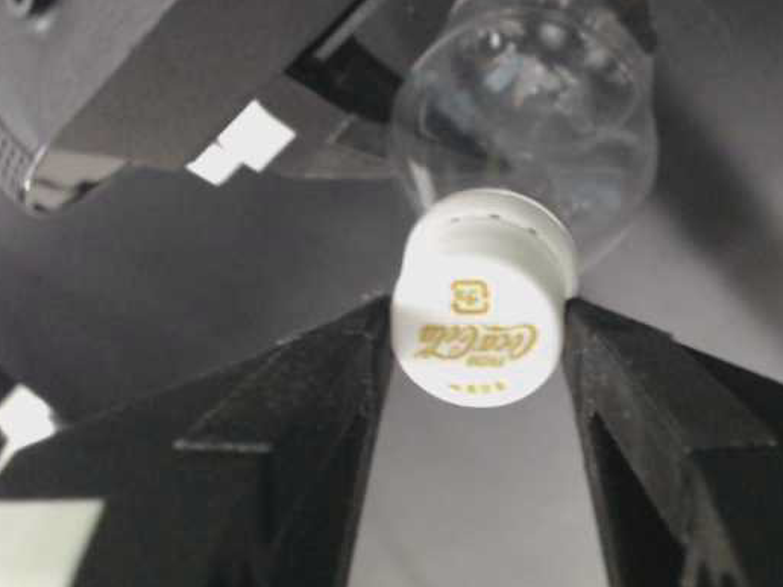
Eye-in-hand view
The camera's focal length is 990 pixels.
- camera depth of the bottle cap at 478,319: 15.3 cm
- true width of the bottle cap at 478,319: 2.6 cm
